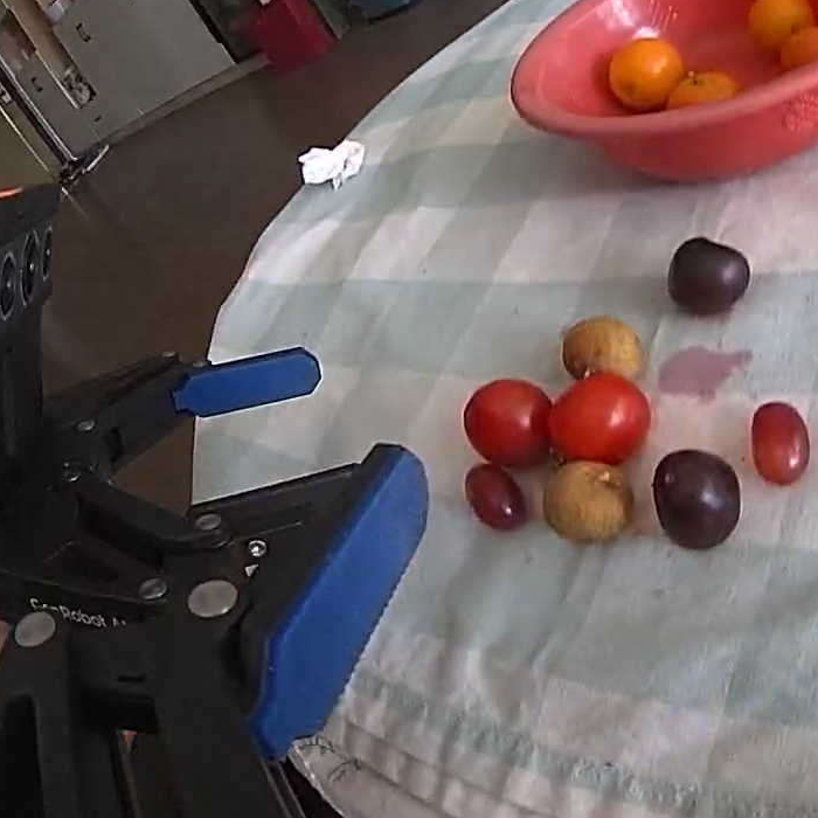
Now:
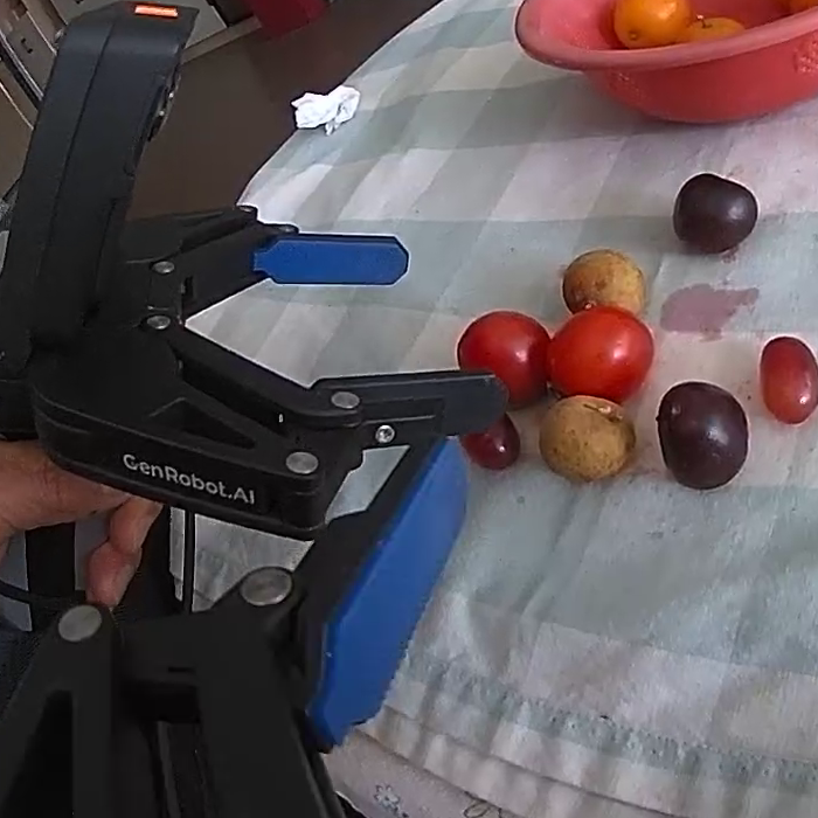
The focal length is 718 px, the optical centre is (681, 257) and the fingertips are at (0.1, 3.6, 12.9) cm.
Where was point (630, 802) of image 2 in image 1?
out of view
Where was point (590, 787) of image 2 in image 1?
out of view
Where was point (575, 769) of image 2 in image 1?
[582, 811]
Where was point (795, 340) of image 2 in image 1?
[784, 405]
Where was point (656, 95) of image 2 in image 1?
[649, 156]
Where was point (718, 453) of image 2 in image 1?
[711, 516]
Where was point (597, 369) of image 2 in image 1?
[597, 435]
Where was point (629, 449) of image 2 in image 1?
[627, 512]
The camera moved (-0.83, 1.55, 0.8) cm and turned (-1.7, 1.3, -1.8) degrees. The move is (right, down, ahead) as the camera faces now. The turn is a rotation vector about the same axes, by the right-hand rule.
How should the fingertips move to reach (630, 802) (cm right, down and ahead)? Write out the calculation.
In image 1: out of view, so can't triangulate
Depth by eye: about 13.5 cm
Right of the camera: about -1.2 cm
Down from the camera: about 13.0 cm
From the fingertips = (right, down, depth) - fingertips = (-1.2, 13.0, 13.5) - (0.1, 3.6, 12.9) = (-1.3, 9.4, 0.6) cm
Is that point where the fingertips would close? no
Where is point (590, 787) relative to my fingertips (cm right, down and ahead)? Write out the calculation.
In image 1: out of view, so can't triangulate
Depth by eye: about 13.9 cm
Right of the camera: about -2.2 cm
Down from the camera: about 12.9 cm
From the fingertips = (right, down, depth) - fingertips = (-2.2, 12.9, 13.9) - (0.1, 3.6, 12.9) = (-2.3, 9.3, 1.0) cm
Is that point where the fingertips would close? no
